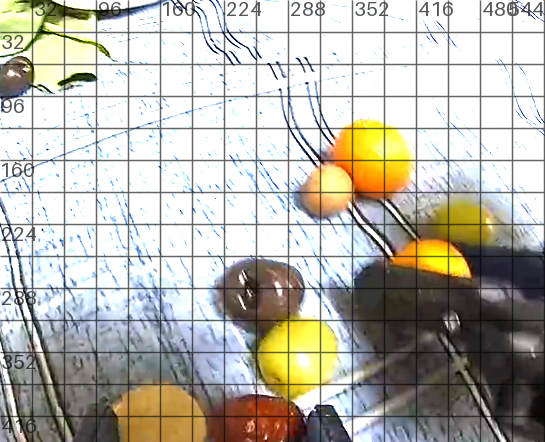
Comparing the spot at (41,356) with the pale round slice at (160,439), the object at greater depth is the spot at (41,356).
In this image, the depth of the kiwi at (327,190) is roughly 0.17 m.
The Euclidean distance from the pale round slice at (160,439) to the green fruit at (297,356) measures 0.05 m.
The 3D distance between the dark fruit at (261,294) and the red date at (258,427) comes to 0.04 m.
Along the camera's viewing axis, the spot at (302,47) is 0.26 m out.
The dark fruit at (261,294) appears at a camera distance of 0.14 m.
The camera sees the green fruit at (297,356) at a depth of 0.12 m.
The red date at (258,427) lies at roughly 0.11 m from the camera.
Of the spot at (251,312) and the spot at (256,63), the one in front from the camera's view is the spot at (251,312).
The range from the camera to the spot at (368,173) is 0.18 m.
